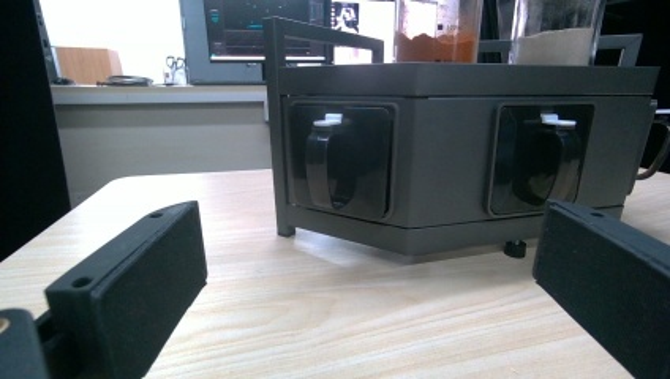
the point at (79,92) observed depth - 133 cm
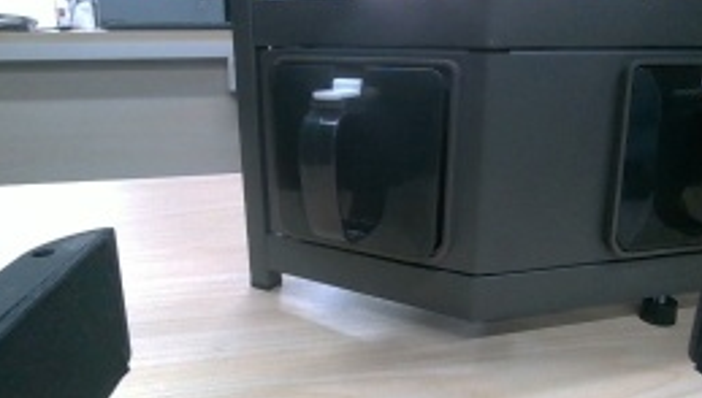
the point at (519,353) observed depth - 25 cm
